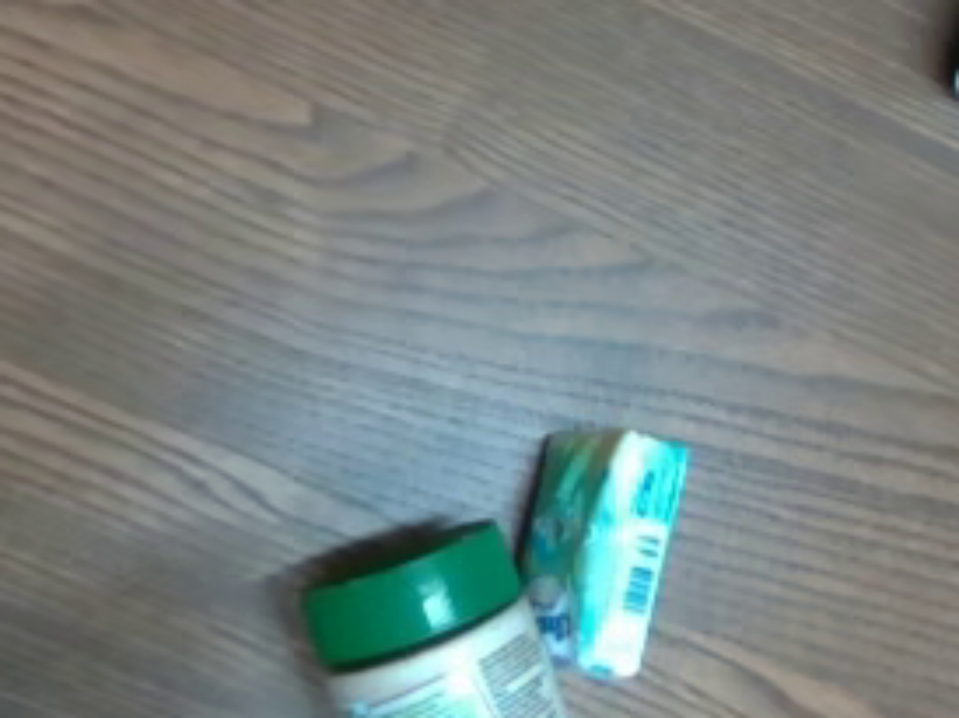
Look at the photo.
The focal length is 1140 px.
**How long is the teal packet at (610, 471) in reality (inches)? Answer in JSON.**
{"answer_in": 3}

